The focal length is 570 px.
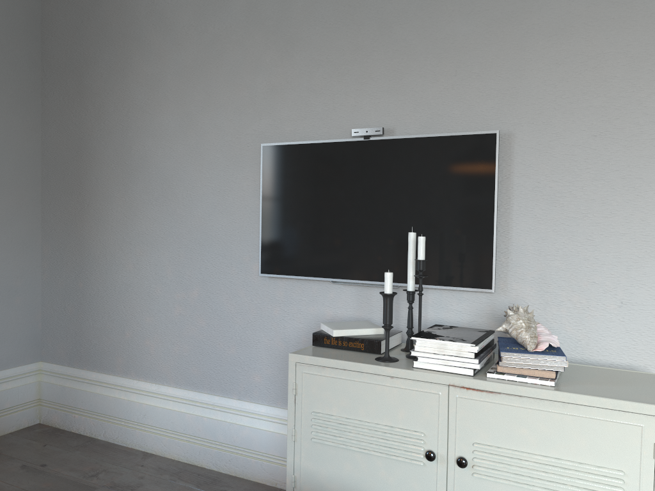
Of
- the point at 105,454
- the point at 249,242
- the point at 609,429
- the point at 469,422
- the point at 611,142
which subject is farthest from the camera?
the point at 105,454

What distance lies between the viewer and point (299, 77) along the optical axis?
8.35 ft

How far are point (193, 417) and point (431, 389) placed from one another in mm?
1504

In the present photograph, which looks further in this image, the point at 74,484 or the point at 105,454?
the point at 105,454

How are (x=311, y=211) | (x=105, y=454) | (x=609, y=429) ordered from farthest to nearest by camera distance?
1. (x=105, y=454)
2. (x=311, y=211)
3. (x=609, y=429)

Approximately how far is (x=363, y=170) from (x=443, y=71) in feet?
1.64

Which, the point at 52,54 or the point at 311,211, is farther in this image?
the point at 52,54

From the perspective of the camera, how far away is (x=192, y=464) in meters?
2.83

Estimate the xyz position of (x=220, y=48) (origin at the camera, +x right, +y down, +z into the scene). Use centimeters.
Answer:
(-51, -93, 274)

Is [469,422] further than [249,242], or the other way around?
[249,242]

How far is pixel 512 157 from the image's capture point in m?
2.13

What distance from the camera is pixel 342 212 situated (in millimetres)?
2418

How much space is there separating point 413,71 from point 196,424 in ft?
6.40

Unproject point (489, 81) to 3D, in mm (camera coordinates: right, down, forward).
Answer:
(616, -611, 2162)

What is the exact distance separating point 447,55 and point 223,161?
1155mm

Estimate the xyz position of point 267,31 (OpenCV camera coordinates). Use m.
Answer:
(-0.28, -0.97, 2.61)

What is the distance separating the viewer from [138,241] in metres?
3.02

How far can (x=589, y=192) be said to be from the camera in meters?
2.01

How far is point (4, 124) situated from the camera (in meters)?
3.15

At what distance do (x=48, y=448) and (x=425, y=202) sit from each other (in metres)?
2.36

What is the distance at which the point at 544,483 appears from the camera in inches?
63.1

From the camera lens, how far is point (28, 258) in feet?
10.9

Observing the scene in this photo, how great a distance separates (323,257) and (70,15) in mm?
2116
